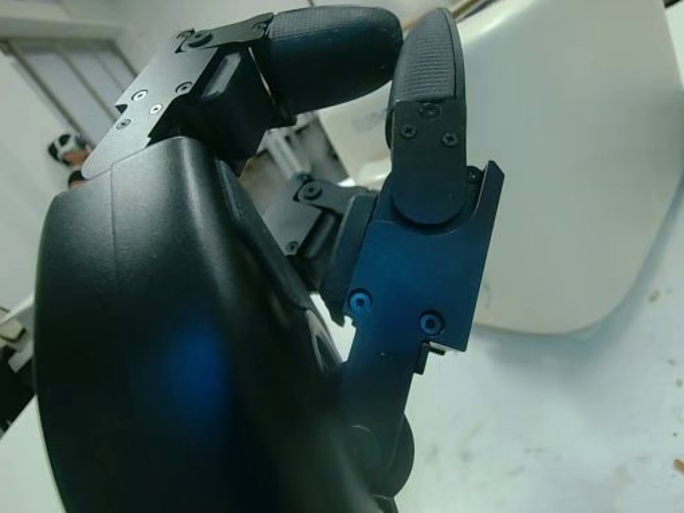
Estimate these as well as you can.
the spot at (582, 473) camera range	17.1 cm.
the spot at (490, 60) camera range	15.2 cm.
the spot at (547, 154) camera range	17.3 cm.
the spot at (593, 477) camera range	16.8 cm.
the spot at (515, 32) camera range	15.3 cm.
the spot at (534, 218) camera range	18.2 cm.
